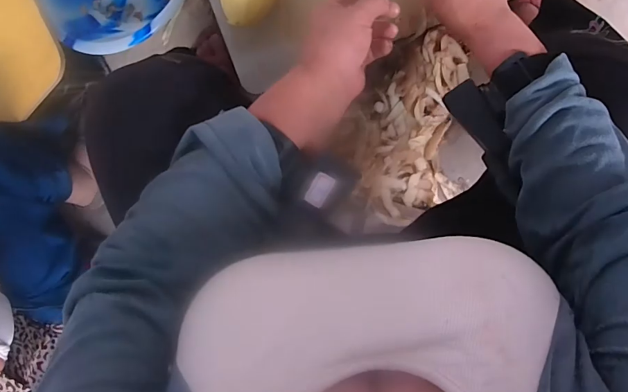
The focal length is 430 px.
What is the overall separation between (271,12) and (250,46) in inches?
1.88

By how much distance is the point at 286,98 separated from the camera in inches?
12.53

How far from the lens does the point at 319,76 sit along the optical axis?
0.316m

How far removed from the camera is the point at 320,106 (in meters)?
0.322

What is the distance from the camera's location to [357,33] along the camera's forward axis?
0.318m

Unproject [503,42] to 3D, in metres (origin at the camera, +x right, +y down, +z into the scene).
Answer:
(0.156, -0.123, 0.310)

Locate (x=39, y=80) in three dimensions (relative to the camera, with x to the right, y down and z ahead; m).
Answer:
(-0.395, -0.147, 0.500)

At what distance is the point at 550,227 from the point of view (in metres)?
0.298

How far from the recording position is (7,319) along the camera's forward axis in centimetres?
40.6

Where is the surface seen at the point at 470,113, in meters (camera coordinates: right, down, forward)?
(0.137, -0.070, 0.349)

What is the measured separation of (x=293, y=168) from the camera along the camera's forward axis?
31.7cm

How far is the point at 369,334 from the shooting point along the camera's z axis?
208 mm

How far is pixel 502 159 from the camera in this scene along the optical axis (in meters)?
0.344

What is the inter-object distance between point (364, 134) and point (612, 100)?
41.9 centimetres
